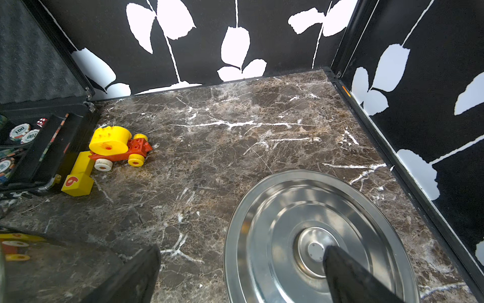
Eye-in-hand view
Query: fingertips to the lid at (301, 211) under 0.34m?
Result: Yep
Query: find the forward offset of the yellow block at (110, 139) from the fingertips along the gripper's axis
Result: Around 216mm
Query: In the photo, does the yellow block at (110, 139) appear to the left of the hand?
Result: Yep
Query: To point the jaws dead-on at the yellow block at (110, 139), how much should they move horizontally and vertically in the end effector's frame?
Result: Left 233mm, then down 22mm
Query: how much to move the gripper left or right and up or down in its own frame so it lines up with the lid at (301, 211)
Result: Right 96mm, then down 106mm
